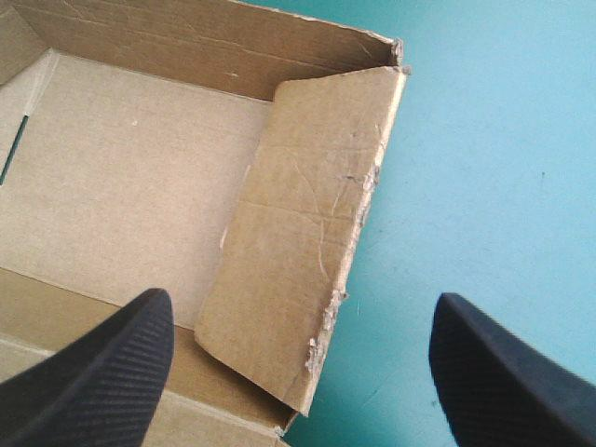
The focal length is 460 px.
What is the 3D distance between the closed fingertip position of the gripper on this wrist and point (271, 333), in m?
0.113

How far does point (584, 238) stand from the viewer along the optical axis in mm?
316

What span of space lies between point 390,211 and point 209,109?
15.7cm

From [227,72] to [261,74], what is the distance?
28 millimetres

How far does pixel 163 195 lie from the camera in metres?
0.342

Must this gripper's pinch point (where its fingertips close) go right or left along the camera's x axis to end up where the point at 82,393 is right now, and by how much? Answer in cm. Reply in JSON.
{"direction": "left", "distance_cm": 3.6}

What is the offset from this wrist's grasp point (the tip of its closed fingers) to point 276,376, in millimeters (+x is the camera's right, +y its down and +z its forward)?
(-11, 50, 94)

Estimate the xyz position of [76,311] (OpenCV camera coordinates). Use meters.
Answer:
(-0.138, 0.069, 0.291)

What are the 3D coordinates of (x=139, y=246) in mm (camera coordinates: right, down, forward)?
(-115, 32, 335)

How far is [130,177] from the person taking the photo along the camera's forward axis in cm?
34.7

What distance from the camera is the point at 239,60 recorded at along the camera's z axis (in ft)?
0.988

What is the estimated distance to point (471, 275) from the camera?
320 mm

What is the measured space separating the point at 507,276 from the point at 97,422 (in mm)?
297

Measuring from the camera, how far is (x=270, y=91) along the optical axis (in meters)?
0.332

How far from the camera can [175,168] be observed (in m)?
0.345

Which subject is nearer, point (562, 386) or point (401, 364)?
point (562, 386)

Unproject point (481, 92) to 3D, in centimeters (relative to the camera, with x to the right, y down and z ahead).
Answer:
(13.7, -8.1, 34.3)

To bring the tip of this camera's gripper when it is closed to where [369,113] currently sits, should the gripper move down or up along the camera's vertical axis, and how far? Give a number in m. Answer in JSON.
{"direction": "up", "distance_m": 0.077}

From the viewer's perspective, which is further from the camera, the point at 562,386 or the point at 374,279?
the point at 374,279

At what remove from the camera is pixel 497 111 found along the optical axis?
339 millimetres

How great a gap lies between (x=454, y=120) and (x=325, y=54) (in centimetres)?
12.9

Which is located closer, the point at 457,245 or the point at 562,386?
the point at 562,386

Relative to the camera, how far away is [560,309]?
0.310 metres

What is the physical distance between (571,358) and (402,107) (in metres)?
0.204

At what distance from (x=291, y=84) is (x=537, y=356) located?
0.241m
